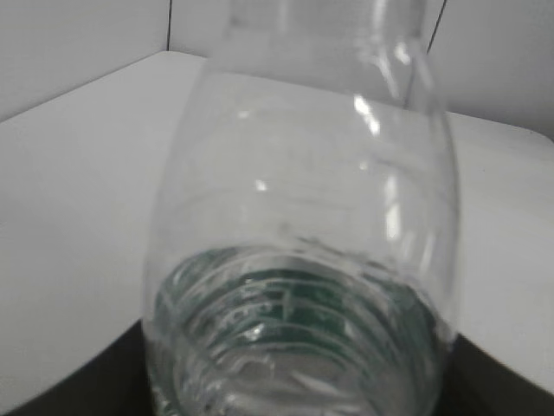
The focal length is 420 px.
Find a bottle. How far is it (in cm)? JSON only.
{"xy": [273, 217], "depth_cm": 30.4}
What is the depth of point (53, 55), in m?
0.405
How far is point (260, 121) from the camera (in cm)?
45.0
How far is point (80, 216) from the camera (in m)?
0.269
